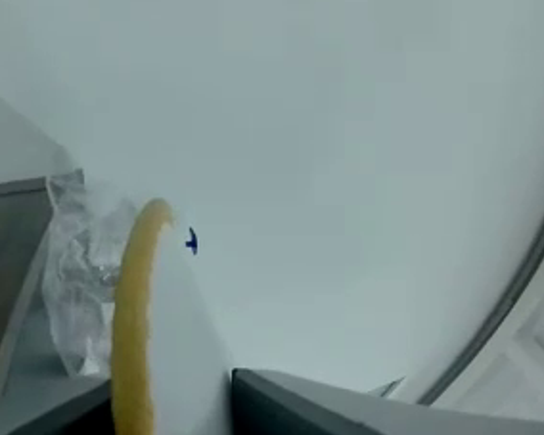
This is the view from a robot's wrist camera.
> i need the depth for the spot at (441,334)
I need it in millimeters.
1308 millimeters
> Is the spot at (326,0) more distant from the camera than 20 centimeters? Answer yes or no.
yes
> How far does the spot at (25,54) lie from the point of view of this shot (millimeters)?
252 millimeters
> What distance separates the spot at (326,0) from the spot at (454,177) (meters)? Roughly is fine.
0.56 meters
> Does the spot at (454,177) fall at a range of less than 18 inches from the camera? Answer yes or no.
no
